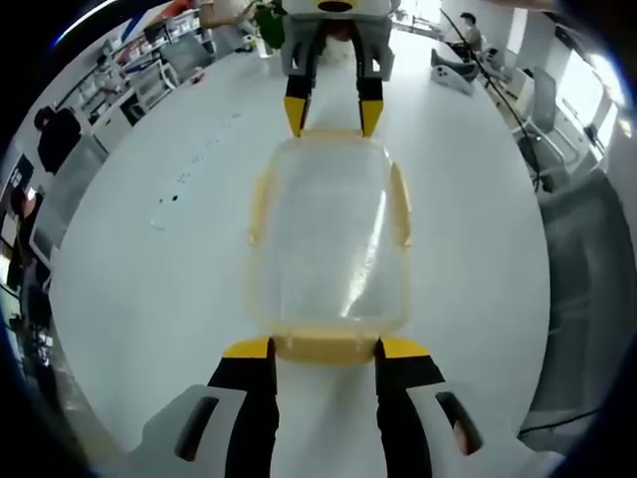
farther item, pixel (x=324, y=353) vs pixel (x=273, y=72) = pixel (x=273, y=72)
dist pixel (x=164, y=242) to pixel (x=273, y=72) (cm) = 52.8
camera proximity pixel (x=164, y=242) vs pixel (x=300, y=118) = pixel (x=300, y=118)
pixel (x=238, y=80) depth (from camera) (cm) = 44.7
